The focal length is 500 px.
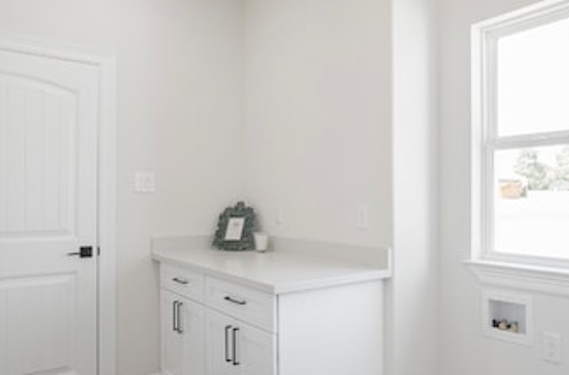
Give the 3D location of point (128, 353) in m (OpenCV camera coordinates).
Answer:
(-0.92, 1.00, 3.18)

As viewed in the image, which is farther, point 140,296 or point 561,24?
point 140,296

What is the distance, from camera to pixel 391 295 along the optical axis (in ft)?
7.71

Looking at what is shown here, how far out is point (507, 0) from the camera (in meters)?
2.23

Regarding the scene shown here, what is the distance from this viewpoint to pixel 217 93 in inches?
139

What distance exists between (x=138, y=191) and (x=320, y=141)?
1.19m

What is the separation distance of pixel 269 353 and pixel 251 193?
1.55 meters

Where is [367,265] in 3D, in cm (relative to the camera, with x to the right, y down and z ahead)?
(42, 39, 246)

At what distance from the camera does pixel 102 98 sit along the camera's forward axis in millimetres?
3099

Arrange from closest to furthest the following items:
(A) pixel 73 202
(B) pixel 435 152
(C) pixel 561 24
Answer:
1. (C) pixel 561 24
2. (B) pixel 435 152
3. (A) pixel 73 202

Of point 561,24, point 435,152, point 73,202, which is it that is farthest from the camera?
point 73,202

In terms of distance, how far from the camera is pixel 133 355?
3193 mm

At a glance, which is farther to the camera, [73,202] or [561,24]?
[73,202]

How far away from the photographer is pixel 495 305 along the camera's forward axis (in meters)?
2.30

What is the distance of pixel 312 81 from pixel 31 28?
155 centimetres

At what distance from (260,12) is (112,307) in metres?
2.10

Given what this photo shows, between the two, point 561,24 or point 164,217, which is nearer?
point 561,24

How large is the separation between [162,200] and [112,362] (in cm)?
100

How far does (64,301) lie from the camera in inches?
118

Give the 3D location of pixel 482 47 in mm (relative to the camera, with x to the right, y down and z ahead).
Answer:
(1018, -720, 2443)

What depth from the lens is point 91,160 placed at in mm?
3066

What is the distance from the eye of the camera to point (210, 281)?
8.52 feet

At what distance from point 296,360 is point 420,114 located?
1.32 meters
